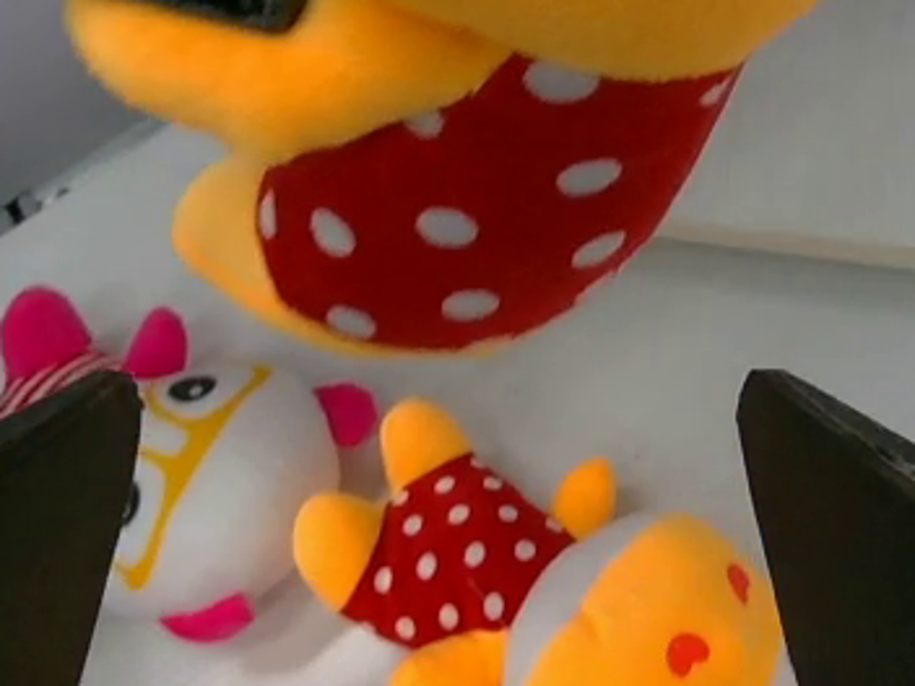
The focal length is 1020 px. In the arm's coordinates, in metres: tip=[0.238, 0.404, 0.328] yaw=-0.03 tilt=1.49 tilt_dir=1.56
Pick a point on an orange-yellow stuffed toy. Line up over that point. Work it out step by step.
Orange-yellow stuffed toy: at (627, 643)
Going straight down, the gripper lands at: (437, 393)
Gap right in the image ≈ 0.014 m
Gap up in the image ≈ 0.019 m, after correcting for the viewing angle (in raw pixels, the point is below the landing spot)
Image right, in the arm's axes = (cos(yaw), sin(yaw)) = (cos(-0.03), sin(-0.03)) = (1.000, -0.030)
Image up, in the arm's axes = (-sin(yaw), cos(yaw)) = (0.030, 1.000)
Move = gap right × image right + gap up × image up = 0.014 × (1.000, -0.030) + 0.019 × (0.030, 1.000) = (0.015, 0.019) m
Goal = tip + move = (0.238, 0.404) + (0.015, 0.019) = (0.253, 0.423) m
Distance to move = √(0.015² + 0.019²) = 0.024 m
Lined up before moving (within 0.02 m)? 0.024 ≥ 0.02, so no
